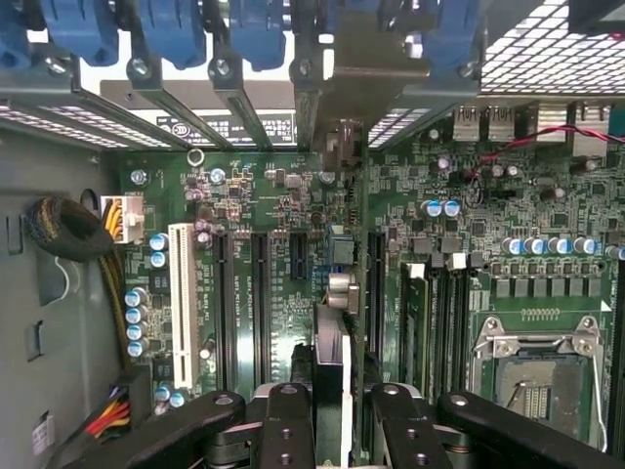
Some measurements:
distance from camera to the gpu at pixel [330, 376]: 4.5 inches
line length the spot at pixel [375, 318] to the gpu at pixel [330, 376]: 3.8 inches
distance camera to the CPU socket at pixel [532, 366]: 8.5 inches
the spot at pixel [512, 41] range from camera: 4.5 inches
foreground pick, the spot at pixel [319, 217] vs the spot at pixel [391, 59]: The spot at pixel [391, 59]
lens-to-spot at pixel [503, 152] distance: 8.1 inches
